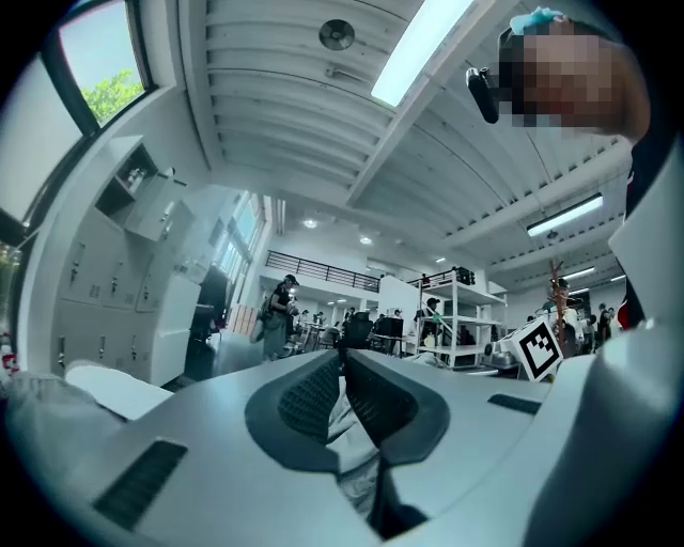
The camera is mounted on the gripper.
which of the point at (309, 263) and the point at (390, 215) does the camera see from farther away That's the point at (309, 263).
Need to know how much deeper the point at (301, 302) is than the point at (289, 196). About 8.6 ft further away.
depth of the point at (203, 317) Maybe 6.6 ft.
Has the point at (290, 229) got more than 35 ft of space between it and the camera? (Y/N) N
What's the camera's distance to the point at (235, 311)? Around 15.9 ft.
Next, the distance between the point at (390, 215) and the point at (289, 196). About 5.5 ft.
